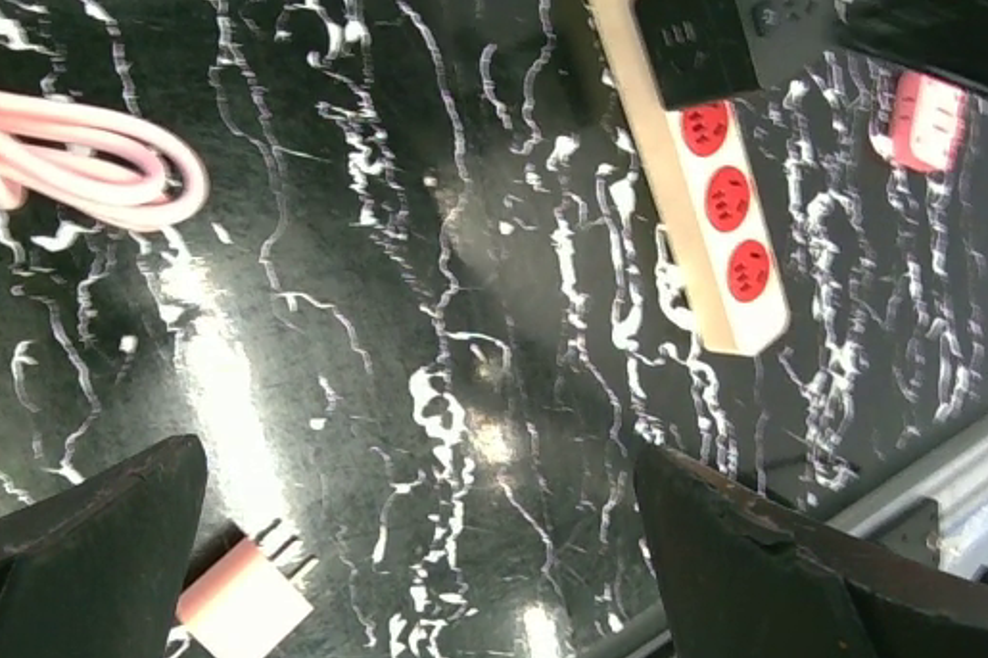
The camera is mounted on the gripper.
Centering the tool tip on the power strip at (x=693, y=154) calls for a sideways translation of 140mm to the right.
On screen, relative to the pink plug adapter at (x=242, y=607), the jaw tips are higher.
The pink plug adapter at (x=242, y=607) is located 198mm from the end effector's fingertips.
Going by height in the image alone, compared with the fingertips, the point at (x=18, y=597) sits lower.
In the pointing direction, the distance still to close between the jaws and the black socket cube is 239mm.
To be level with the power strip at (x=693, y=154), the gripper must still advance 260mm.
